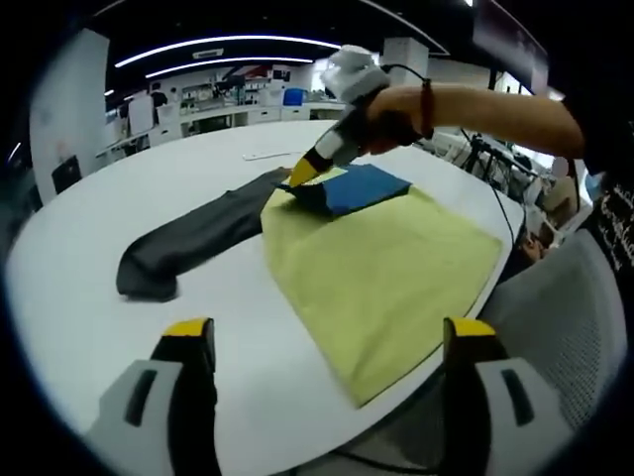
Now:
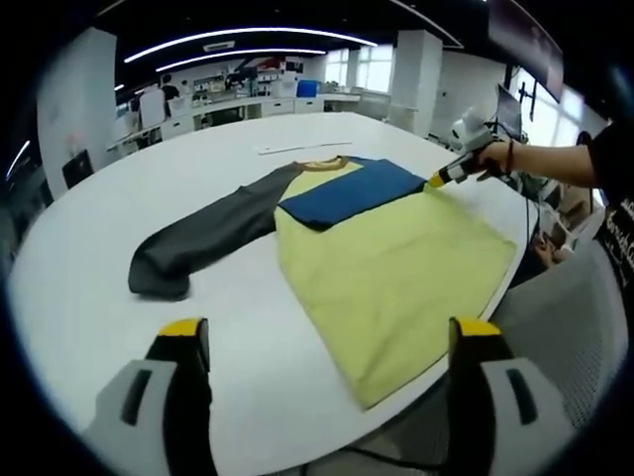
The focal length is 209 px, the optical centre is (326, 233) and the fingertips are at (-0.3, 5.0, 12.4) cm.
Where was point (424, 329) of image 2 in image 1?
[413, 325]
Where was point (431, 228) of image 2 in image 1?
[416, 228]
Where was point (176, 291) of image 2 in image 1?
[164, 292]
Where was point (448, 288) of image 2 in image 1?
[435, 283]
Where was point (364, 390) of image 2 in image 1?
[356, 387]
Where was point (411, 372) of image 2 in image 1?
[403, 368]
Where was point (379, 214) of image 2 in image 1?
[365, 215]
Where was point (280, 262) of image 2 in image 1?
[268, 262]
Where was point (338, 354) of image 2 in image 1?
[329, 351]
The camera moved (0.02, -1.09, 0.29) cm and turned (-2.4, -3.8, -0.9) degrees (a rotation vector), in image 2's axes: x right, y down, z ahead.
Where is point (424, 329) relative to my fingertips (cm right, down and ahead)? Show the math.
Same point in image 1: (413, 325)
Lens distortion: too large to triangulate
Depth by eye: about 17.8 cm
Right of the camera: about 9.9 cm
Down from the camera: about 9.8 cm
Offset = (right, down, depth) - fingertips = (9.9, 9.8, 17.8) - (-0.3, 5.0, 12.4) = (10.2, 4.8, 5.4) cm
Between the fingers? no
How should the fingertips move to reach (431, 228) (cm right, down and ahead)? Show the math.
Same point in image 1: (416, 228)
Lens distortion: small
Corrected for the turn = (416, 228) rotated by (2.4, 3.8, 0.9) degrees = (433, 220)
Shift in y = 220 - 228 = -8 px, too small to triangulate
Depth by eye: about 30.5 cm
Right of the camera: about 16.9 cm
Down from the camera: about -0.7 cm
Offset = (right, down, depth) - fingertips = (16.9, -0.7, 30.5) - (-0.3, 5.0, 12.4) = (17.2, -5.7, 18.1) cm
Between the fingers? no
